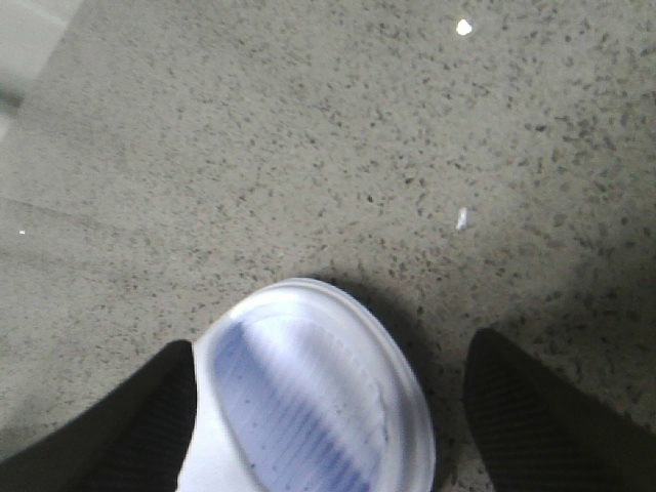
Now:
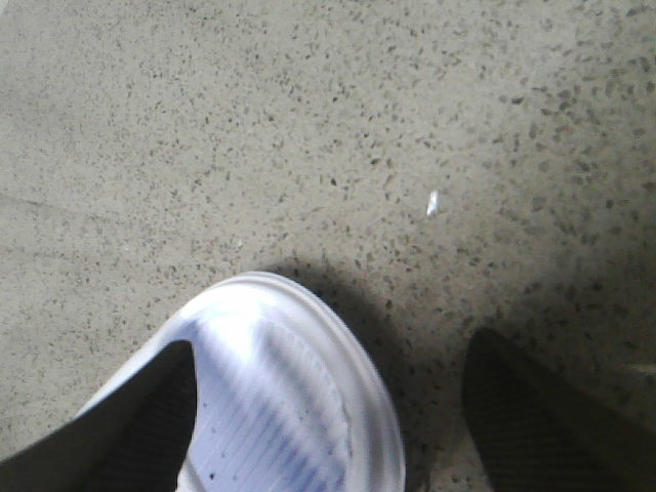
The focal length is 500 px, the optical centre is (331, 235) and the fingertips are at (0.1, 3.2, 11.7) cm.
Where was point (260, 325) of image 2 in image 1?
[302, 325]
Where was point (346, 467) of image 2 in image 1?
[382, 452]
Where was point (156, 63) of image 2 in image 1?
[205, 89]
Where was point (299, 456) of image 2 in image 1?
[336, 446]
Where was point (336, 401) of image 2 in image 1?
[373, 393]
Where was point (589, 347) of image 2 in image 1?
[605, 350]
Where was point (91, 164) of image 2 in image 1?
[141, 180]
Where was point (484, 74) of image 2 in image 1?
[511, 104]
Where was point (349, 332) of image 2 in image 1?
[385, 332]
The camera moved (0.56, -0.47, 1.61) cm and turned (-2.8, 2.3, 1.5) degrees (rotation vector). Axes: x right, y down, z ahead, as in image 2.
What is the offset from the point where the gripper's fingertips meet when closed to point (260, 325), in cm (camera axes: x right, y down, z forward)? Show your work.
In image 1: (302, 325)
Lens distortion: small
With the camera's turn undone = (302, 325) rotated by (2.8, -2.3, -1.5) degrees = (284, 301)
Disparity in x = 284 - 260 = 24 px
Pixels from centre = 284 - 331 = -47 px
Depth = (focal length × move right - pixels from centre × move ahead) / disparity = (500 × 0.56 - (-47) × 1.61) / 24 = (280 - (-75.67)) / 24 = 355.67 / 24 = 14.8 cm
Right of the camera = (x - centre x) × depth / focal length = (260 - 331) × 14.8 / 500 = -2.1 cm
Down from the camera = (y - centre y) × depth / focal length = (325 - 235) × 14.8 / 500 = 2.7 cm
From the fingertips = (right, down, depth) - fingertips = (-2.1, 2.7, 14.8) - (0.1, 3.2, 11.7) = (-2.2, -0.5, 3.1) cm
If I closed now, would that point be between the fingertips? no
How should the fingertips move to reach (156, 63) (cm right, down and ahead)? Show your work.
In image 1: (205, 89)
Lens distortion: small
With the camera's turn undone = (205, 89) rotated by (2.8, -2.3, -1.5) degrees = (177, 64)
Disparity in x = 177 - 156 = 21 px
Pixels from centre = 177 - 331 = -154 px
Depth = (focal length × move right - pixels from centre × move ahead) / disparity = (500 × 0.56 - (-154) × 1.61) / 21 = (280 - (-247.94)) / 21 = 527.94 / 21 = 25.1 cm
Right of the camera = (x - centre x) × depth / focal length = (156 - 331) × 25.1 / 500 = -8.8 cm
Down from the camera = (y - centre y) × depth / focal length = (63 - 235) × 25.1 / 500 = -8.6 cm
From the fingertips = (right, down, depth) - fingertips = (-8.8, -8.6, 25.1) - (0.1, 3.2, 11.7) = (-8.9, -11.8, 13.4) cm
If I closed now, would that point be between the fingertips? no
